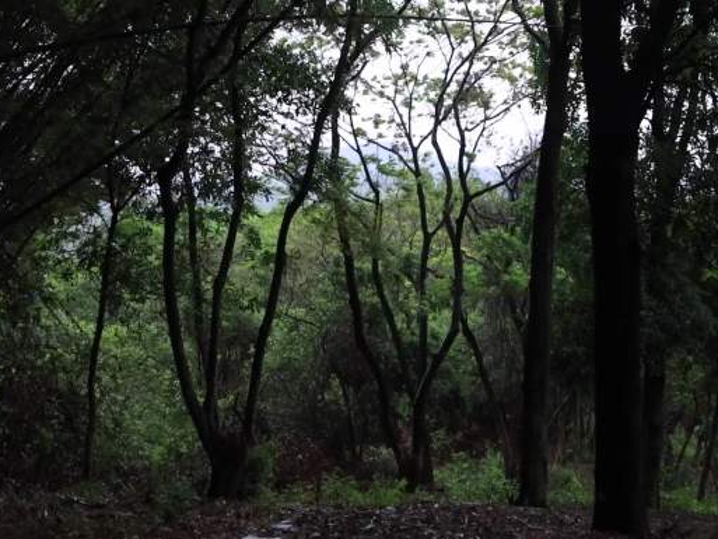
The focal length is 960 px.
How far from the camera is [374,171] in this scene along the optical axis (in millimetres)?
18594

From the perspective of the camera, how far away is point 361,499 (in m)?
12.3

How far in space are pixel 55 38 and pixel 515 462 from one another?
55.8 ft

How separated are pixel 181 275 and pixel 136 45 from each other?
543cm

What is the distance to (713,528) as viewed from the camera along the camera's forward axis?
8.26 metres

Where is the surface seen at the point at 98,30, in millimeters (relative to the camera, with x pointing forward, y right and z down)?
(5887, -1599, -1470)

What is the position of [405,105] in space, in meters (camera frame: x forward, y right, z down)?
(18.64, 0.90, -3.18)

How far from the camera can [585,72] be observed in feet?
21.9

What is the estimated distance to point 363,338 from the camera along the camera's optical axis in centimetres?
1634

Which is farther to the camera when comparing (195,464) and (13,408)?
(195,464)

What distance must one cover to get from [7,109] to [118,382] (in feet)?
24.5

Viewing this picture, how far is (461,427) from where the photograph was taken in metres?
25.1

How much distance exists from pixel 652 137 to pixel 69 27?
7.89 metres

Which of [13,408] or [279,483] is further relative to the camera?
[279,483]

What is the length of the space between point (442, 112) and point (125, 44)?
38.8 feet

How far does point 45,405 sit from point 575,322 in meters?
7.18

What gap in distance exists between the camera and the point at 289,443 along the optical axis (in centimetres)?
2039

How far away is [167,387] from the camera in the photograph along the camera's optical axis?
58.7 ft

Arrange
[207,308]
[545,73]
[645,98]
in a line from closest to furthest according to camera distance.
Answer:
[645,98], [545,73], [207,308]

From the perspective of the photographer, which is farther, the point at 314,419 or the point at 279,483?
the point at 314,419

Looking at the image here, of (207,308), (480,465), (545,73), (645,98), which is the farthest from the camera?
(480,465)

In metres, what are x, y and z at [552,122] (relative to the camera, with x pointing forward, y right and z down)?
(10.56, 2.13, -1.62)

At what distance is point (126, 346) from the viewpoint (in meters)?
17.8
